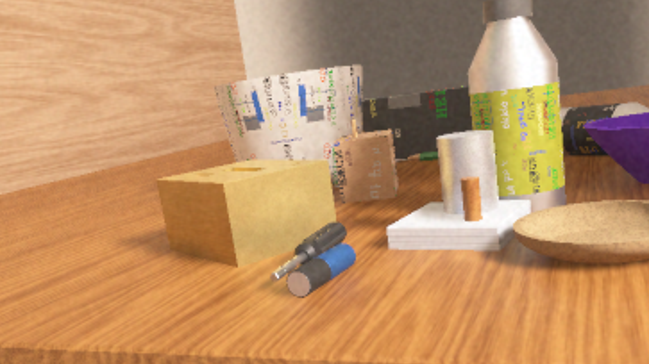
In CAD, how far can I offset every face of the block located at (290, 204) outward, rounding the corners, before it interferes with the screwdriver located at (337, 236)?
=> About 0.4 inches
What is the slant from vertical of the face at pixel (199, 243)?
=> About 0°
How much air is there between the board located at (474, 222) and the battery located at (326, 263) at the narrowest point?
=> About 1.4 inches
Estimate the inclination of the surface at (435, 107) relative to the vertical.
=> About 0°
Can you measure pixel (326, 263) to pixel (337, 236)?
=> About 2.8 inches
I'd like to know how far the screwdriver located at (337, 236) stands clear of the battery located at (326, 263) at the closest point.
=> About 0.4 inches
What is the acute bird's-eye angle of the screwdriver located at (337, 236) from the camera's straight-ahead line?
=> About 23°
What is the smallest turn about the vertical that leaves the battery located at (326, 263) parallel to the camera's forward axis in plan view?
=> About 30°
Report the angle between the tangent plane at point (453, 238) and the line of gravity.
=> About 0°
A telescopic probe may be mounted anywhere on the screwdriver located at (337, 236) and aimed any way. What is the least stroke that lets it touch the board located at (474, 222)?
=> About 1.3 inches
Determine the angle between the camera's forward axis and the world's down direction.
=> About 82°
